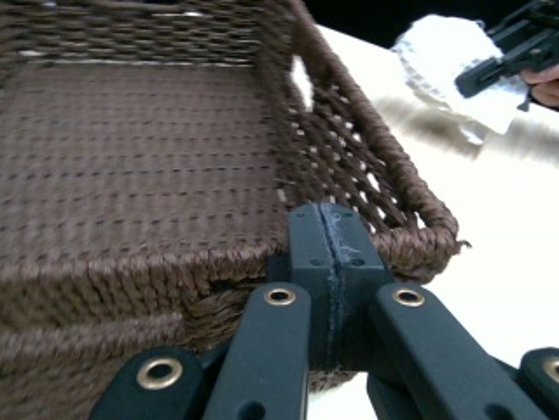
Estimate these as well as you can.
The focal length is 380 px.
Input: In the actual world, pixel (292,361) is how far from pixel (25,105)? I need it in centimetres. Answer in JSON.
Output: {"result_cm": 40}
Input: Which is closest to the camera between pixel (292,361) and pixel (234,182)? Answer in JSON.
Output: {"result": "pixel (292,361)"}
Input: What's the length of the vector from pixel (519,74) to pixel (55,214)? I need it in centimetres. Answer in JSON.
Output: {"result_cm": 43}
Input: What's the depth of pixel (55,214) in this frame? I need it in centimetres. Answer in JSON.
Output: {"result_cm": 27}
